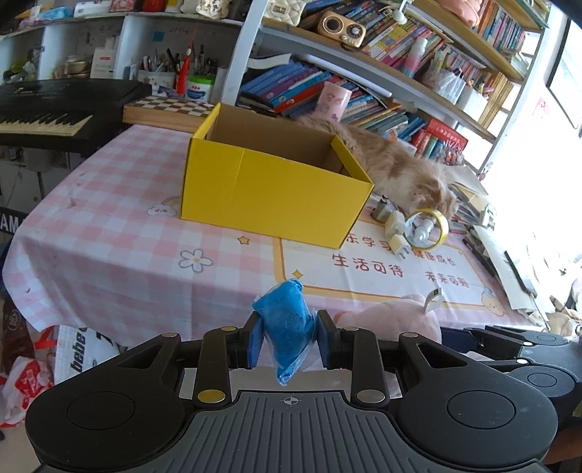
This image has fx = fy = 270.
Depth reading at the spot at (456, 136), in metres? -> 0.847 m
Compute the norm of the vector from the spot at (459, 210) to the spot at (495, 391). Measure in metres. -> 0.831 m
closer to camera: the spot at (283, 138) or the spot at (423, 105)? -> The spot at (283, 138)
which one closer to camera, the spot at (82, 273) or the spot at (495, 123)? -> The spot at (82, 273)
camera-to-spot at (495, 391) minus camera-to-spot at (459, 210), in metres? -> -0.672 m
